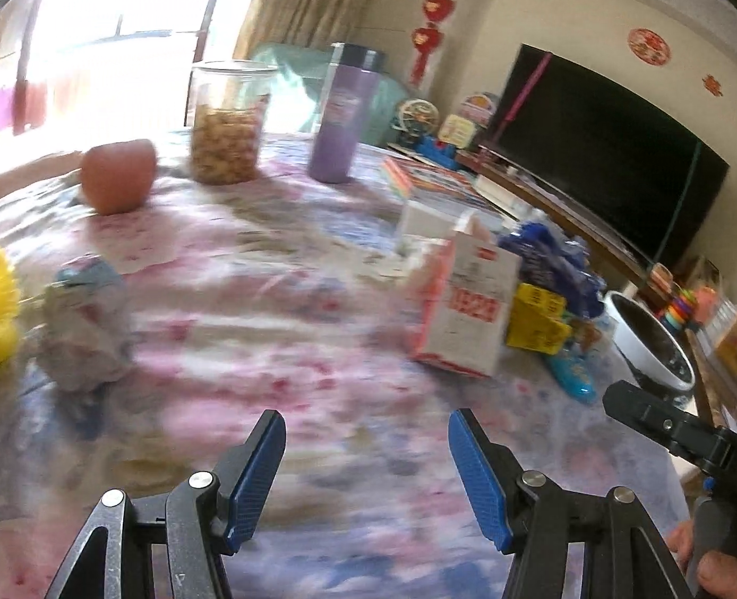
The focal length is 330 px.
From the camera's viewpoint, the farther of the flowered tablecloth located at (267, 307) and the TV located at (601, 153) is the TV.
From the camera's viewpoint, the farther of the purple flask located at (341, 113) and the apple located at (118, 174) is the purple flask.
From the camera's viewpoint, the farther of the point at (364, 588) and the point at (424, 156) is the point at (424, 156).
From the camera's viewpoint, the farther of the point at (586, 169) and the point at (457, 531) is the point at (586, 169).
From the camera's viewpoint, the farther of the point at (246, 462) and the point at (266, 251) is the point at (266, 251).
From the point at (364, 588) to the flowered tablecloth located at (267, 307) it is 17.1 cm.
